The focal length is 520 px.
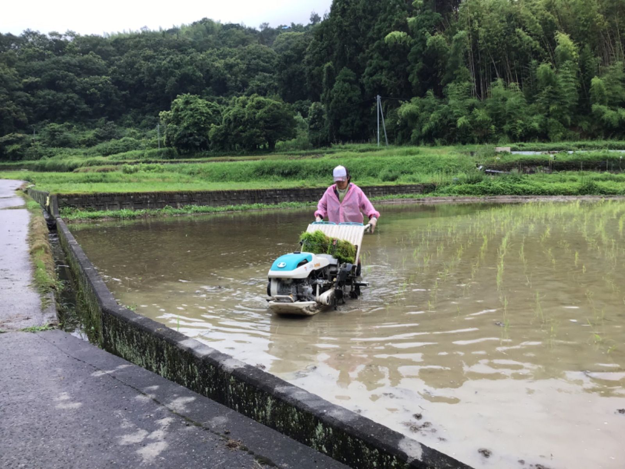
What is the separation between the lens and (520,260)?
8.71m

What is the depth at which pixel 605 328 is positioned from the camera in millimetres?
4996

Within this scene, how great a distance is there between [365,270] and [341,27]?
1668 inches

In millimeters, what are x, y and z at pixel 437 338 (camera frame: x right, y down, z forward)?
(1170, 969, 4863)

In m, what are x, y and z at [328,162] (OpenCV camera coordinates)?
(0.93, -4.13, 30.00)

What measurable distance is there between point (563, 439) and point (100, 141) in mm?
65198

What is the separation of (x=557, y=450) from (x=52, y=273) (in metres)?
6.77

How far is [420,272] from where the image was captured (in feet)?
26.6

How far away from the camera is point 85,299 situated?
6707 mm

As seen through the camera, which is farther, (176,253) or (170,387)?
(176,253)

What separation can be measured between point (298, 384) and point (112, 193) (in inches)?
650

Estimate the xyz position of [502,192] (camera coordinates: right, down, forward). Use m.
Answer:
(8.84, -1.94, 24.22)

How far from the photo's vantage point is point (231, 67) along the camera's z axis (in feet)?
238

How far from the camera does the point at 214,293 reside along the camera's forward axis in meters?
6.98

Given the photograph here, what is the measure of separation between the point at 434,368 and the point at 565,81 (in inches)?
1407

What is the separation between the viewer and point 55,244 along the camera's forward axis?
12.8 m

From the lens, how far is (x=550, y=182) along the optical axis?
2486 cm

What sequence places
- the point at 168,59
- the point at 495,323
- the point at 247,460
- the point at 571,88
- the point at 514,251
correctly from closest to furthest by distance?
the point at 247,460
the point at 495,323
the point at 514,251
the point at 571,88
the point at 168,59

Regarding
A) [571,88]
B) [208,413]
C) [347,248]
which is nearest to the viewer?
[208,413]

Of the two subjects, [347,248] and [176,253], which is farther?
[176,253]

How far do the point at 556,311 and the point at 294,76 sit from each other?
5805cm

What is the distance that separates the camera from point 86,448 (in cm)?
243

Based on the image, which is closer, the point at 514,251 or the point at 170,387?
the point at 170,387
